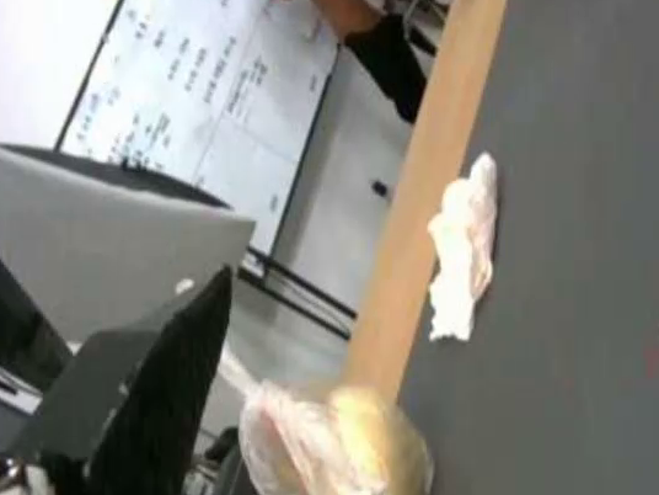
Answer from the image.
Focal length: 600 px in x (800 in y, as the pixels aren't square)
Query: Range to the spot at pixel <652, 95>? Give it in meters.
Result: 0.26 m
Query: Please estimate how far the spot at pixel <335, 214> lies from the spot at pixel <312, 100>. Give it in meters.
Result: 0.47 m
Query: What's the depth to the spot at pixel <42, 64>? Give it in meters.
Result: 2.86 m
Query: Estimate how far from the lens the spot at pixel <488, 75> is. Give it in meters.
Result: 0.52 m
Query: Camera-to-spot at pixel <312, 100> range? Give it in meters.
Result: 3.21 m
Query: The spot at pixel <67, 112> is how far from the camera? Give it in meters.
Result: 2.84 m
